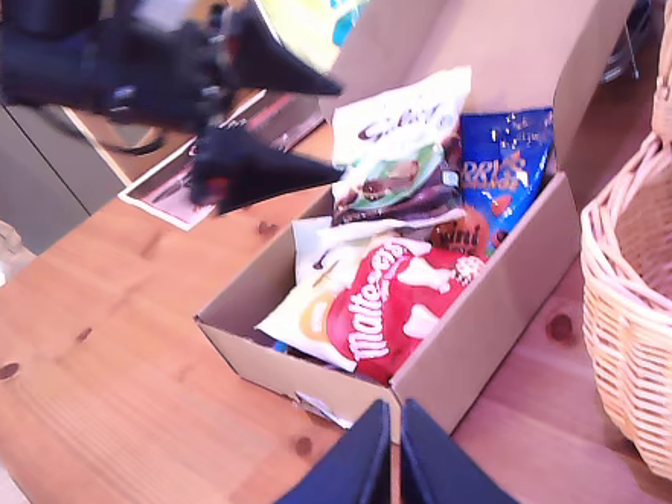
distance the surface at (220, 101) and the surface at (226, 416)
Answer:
approx. 228 millimeters
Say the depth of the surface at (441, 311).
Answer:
approx. 428 millimeters
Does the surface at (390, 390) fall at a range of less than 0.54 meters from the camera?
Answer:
yes
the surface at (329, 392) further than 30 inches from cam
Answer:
no
